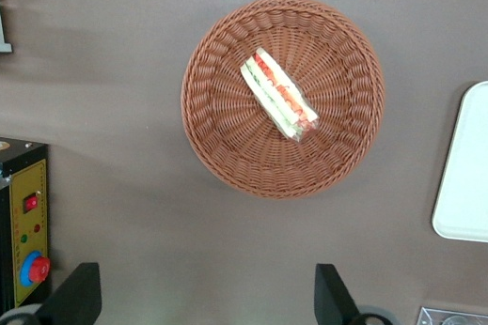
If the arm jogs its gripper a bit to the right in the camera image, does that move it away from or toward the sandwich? toward
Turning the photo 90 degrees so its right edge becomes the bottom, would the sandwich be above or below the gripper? below
